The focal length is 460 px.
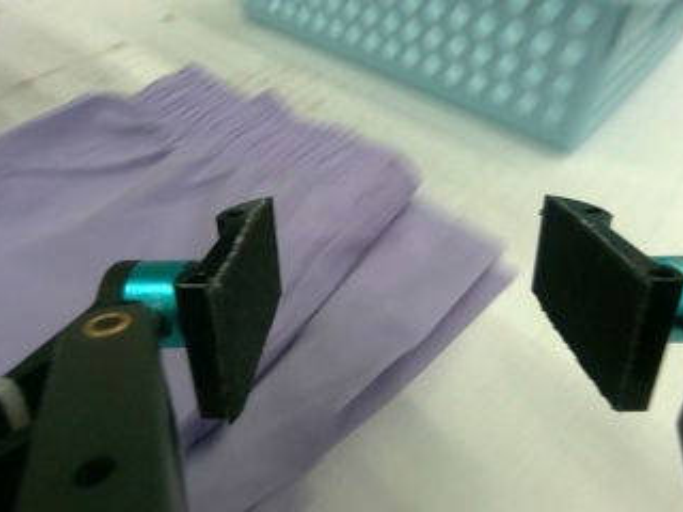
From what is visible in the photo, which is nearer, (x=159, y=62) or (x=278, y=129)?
(x=278, y=129)

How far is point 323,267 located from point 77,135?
0.470 ft

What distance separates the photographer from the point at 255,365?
93 mm

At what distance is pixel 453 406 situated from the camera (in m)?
0.152

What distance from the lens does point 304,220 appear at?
17.5cm

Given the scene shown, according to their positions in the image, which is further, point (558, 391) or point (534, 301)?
point (534, 301)

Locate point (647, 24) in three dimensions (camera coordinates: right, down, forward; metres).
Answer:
(0.143, -0.108, 0.206)

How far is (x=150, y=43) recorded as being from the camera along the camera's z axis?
0.338m

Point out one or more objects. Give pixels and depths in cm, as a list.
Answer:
- basket (517, 65): 22.2 cm

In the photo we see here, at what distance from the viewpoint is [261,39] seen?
334 mm

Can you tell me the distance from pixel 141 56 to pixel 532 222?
281 mm

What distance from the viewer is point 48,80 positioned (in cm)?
30.9

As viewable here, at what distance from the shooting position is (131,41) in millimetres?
341

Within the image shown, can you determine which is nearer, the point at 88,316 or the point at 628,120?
the point at 88,316

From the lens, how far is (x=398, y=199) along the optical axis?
19.4 cm

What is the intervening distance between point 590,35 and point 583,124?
0.045 m

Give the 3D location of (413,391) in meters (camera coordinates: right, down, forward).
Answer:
(0.025, 0.046, 0.156)
